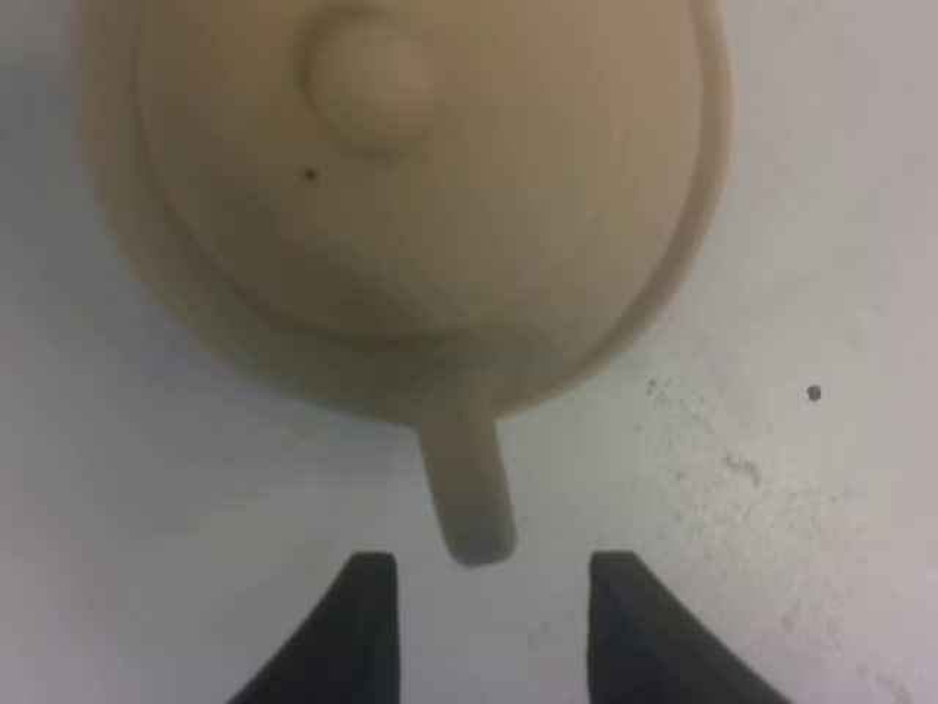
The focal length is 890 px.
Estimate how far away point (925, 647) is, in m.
0.196
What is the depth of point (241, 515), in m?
0.192
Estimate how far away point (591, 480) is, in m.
0.189
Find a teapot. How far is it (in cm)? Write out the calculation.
Pixel: (397, 176)
Opposite edges: (142, 283), (679, 283)
Apparent size = 679 - 142 = 537 px
Real size ~ 10.7 cm
Distance = focal length * real size / apparent size = 890 * 10.7 / 537 = 17.7 cm
